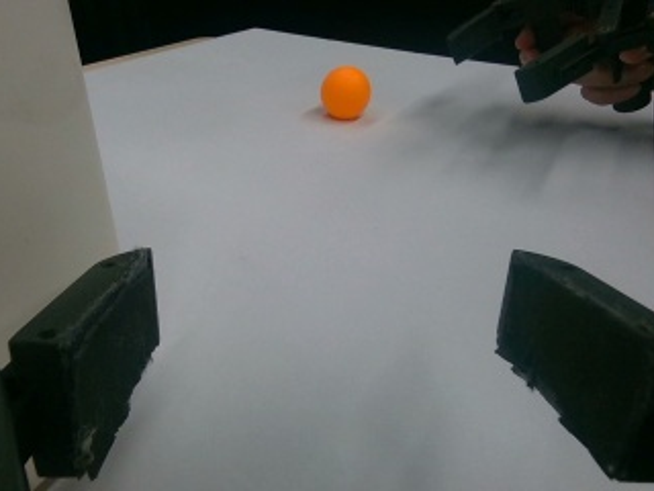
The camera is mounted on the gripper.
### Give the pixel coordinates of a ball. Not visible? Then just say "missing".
column 346, row 93

